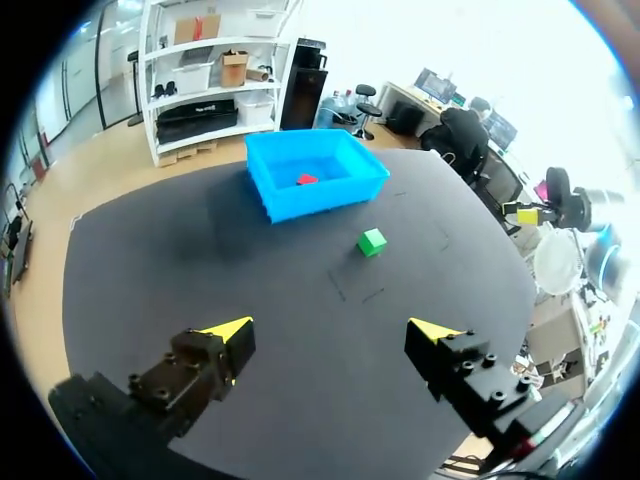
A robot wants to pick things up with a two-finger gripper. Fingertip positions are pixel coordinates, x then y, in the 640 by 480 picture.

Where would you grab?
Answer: [[369, 266], [371, 228]]

